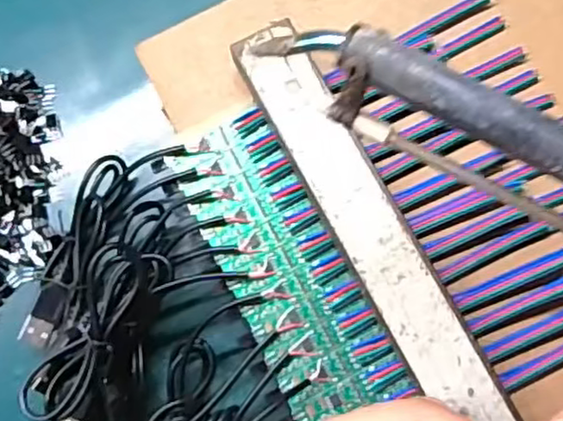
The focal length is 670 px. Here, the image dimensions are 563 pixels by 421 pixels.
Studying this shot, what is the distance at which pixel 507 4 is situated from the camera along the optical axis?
0.296m

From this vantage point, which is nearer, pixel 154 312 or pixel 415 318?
pixel 415 318

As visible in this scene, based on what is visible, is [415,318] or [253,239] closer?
[415,318]

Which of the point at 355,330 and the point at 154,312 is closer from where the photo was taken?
the point at 355,330

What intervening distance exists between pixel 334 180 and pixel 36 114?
0.161 metres

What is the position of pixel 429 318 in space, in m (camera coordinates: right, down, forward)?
(0.056, 0.041, 0.253)

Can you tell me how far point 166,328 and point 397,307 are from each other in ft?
0.379

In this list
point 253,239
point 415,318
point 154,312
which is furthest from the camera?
point 154,312

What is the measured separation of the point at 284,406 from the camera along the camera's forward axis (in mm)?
268

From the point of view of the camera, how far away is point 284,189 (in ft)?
0.935

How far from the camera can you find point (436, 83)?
154 millimetres

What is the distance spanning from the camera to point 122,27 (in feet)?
1.114

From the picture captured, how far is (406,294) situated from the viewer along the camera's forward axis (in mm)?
254

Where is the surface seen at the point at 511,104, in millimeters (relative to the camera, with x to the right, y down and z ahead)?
(53, -24, 151)

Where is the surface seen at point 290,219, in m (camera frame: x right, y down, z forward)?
(0.004, 0.004, 0.282)

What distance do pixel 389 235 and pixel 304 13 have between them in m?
0.112

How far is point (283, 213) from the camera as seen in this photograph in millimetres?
283

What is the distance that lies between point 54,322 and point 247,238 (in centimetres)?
9.9

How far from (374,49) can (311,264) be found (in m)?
0.136

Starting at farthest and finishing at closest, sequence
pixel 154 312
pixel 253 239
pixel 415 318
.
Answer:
pixel 154 312 → pixel 253 239 → pixel 415 318

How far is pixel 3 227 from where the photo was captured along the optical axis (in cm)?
31.9

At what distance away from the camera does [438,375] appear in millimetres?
248
